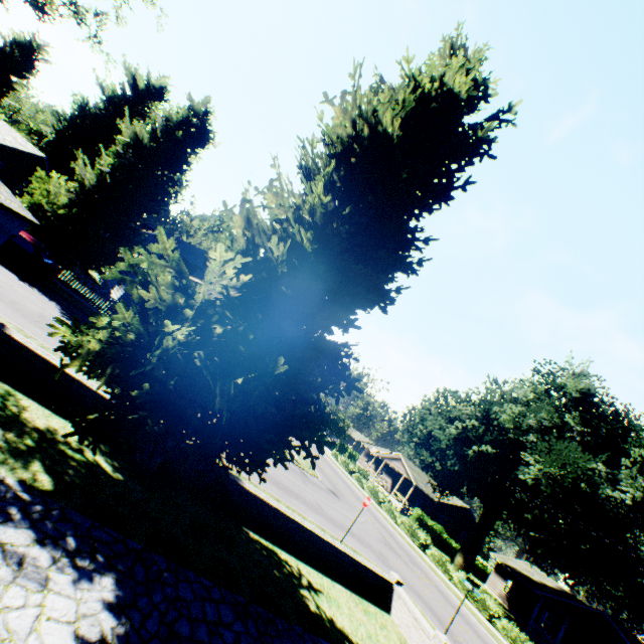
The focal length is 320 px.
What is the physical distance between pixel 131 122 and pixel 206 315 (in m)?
48.0

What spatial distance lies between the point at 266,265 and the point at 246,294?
1.06 metres

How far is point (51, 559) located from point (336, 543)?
9.07 m

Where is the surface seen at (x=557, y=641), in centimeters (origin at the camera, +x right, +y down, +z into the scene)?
(2045, 2769, 2791)

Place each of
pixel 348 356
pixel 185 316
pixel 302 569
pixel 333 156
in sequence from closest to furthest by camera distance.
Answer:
pixel 185 316
pixel 348 356
pixel 333 156
pixel 302 569

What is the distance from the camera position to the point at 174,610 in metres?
5.30

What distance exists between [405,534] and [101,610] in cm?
3224

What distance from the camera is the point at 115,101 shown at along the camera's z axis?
4041cm

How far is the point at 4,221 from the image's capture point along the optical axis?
4824 mm

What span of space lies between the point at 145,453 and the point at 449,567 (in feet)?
94.9

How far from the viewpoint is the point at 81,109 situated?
3816 cm

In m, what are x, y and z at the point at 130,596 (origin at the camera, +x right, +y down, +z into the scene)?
(-2.95, 4.22, 4.96)

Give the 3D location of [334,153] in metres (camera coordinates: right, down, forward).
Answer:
(0.36, -4.79, 9.15)

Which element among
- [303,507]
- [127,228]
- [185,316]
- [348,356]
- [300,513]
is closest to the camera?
[185,316]

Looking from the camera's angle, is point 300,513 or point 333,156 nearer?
point 333,156

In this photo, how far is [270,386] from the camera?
768 cm

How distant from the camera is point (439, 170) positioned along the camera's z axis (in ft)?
33.4

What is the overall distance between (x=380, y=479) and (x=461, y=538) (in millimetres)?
14238

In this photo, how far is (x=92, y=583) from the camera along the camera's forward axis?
4.71 metres

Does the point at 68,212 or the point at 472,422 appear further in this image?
the point at 472,422

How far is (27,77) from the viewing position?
128ft

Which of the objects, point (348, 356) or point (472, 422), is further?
point (472, 422)

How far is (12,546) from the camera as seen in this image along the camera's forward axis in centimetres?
437
